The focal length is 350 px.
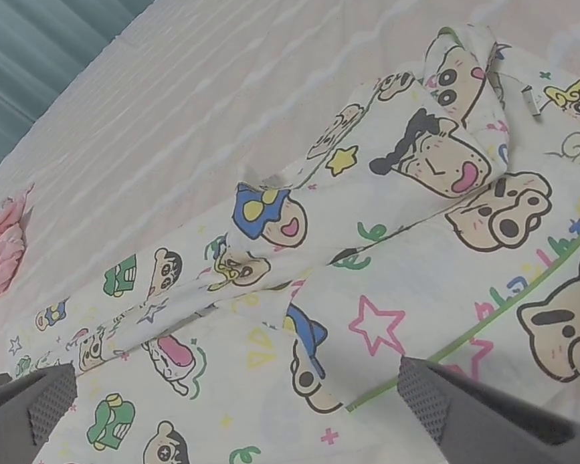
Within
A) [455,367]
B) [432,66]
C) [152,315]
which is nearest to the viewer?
[455,367]

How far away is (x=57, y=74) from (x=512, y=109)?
1800mm

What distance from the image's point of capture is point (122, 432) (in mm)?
208

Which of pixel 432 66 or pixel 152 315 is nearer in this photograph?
pixel 432 66

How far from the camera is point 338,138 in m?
0.22

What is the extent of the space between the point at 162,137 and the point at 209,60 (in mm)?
140

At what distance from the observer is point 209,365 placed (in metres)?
0.20

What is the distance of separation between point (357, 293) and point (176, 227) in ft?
0.68

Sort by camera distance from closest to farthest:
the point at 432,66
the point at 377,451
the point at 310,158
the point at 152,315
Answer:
the point at 377,451 < the point at 432,66 < the point at 152,315 < the point at 310,158

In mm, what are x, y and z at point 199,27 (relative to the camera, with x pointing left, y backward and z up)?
(159, -557, 377)

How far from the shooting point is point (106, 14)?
4.025 ft

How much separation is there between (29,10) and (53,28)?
0.471 ft

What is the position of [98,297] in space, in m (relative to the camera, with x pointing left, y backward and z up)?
(0.186, -0.307, -0.069)

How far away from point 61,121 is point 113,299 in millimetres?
857

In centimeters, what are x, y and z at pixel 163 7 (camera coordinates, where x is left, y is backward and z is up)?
(35.2, -83.9, 65.6)

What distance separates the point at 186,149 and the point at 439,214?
0.28 meters

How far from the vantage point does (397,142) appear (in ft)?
0.60

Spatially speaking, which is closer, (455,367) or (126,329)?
(455,367)

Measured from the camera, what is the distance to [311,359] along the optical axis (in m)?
0.16

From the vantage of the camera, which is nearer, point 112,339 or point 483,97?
point 483,97

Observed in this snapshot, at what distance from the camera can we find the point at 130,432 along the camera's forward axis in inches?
8.05

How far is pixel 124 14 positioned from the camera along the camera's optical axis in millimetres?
1260

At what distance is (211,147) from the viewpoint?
33.7cm
